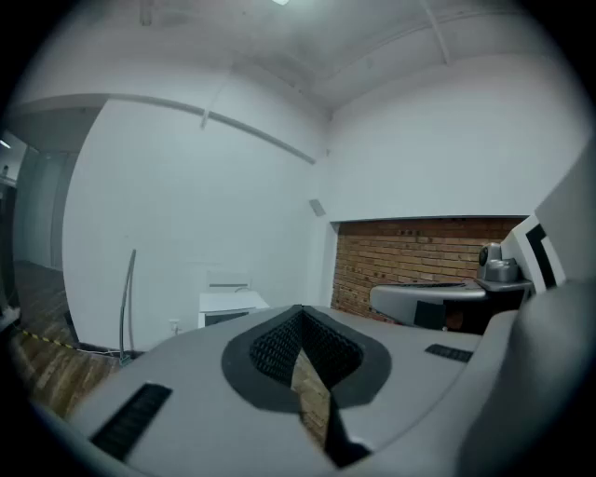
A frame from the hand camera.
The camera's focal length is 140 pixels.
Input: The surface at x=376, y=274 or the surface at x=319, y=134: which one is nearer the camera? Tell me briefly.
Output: The surface at x=376, y=274, it seems.
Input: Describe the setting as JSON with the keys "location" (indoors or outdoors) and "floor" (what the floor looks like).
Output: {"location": "indoors", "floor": "brown wood-look planks"}
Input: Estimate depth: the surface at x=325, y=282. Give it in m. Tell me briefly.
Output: Around 1.55 m.
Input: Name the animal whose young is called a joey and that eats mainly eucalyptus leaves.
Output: Koala
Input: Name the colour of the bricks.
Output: Reddish brown
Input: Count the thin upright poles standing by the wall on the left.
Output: There is one thin upright pole.
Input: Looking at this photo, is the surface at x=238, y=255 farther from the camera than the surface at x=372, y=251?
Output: no
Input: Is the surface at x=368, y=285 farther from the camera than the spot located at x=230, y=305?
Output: yes
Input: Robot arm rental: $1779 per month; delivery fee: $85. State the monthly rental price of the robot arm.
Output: $1779 per month
